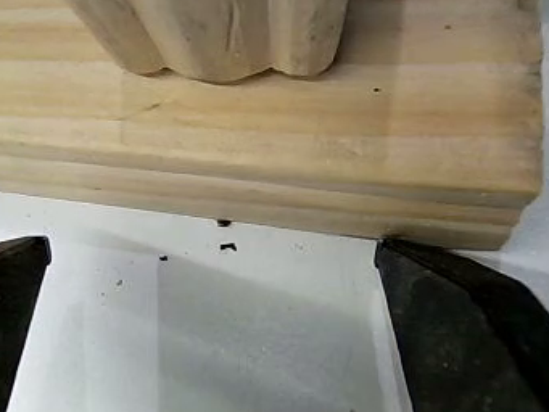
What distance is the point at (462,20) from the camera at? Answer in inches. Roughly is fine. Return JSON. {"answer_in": 3}
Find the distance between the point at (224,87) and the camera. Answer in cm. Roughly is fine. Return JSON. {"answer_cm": 9}
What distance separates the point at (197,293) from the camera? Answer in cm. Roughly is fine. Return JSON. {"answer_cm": 11}
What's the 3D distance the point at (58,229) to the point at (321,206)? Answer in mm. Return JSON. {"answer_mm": 74}
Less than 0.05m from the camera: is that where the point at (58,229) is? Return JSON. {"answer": false}
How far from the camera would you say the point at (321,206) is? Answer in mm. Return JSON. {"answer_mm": 90}
